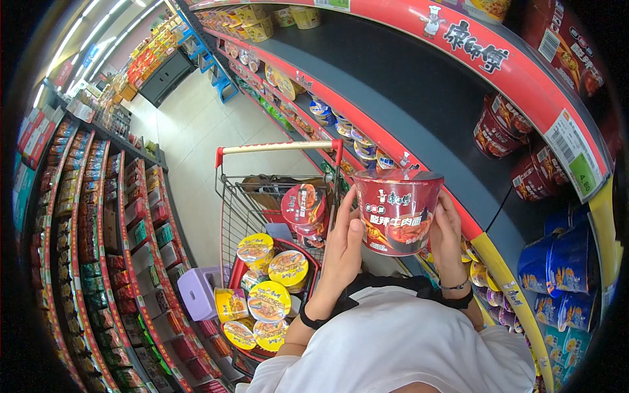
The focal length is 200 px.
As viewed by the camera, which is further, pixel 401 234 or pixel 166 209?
pixel 166 209

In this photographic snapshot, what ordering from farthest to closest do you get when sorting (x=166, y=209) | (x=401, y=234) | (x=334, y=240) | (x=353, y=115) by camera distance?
1. (x=166, y=209)
2. (x=353, y=115)
3. (x=334, y=240)
4. (x=401, y=234)

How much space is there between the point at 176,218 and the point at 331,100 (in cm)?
197.3

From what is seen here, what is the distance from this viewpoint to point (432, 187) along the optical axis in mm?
224

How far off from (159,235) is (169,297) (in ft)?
2.253

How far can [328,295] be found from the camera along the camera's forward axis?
11.20 inches

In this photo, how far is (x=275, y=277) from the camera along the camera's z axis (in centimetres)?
59.7

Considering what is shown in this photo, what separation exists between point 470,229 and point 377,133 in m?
0.285

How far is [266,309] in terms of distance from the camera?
0.512 m

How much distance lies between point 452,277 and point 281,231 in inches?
30.31

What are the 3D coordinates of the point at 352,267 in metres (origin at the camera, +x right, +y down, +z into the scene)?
(0.043, 0.099, 0.267)

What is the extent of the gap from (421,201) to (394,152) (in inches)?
7.39

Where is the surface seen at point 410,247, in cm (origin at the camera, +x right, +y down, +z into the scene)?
(12.9, 7.5, 26.8)

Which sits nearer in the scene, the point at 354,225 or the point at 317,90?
the point at 354,225

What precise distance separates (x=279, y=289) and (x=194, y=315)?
90.1 cm

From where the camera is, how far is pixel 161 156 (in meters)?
1.724

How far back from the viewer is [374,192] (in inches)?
9.56

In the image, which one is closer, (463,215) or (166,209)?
(463,215)

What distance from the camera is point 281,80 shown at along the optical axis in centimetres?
78.3

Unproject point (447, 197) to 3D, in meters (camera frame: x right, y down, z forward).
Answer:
(0.205, 0.002, 0.283)

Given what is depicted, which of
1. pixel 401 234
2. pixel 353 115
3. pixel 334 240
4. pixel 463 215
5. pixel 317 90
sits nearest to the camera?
pixel 401 234

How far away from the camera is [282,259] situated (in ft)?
2.126

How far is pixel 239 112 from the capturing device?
1.792 m
